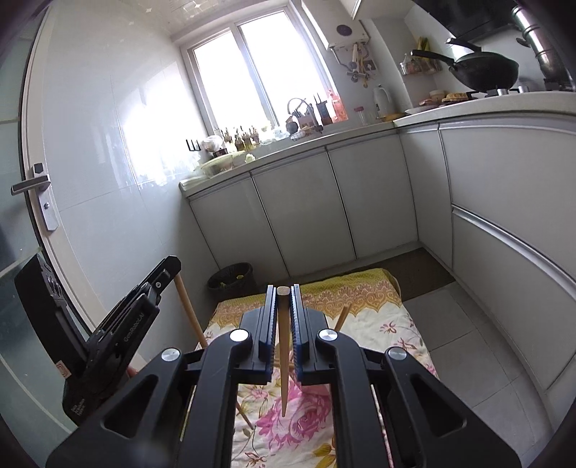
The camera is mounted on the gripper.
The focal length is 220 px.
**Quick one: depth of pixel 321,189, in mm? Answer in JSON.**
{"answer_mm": 1093}

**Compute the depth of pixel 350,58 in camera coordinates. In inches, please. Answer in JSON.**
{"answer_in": 45.6}

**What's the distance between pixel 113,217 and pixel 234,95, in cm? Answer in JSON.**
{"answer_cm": 143.3}

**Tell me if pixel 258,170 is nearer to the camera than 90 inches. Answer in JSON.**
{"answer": true}

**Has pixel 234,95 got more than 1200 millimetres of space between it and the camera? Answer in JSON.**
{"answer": true}

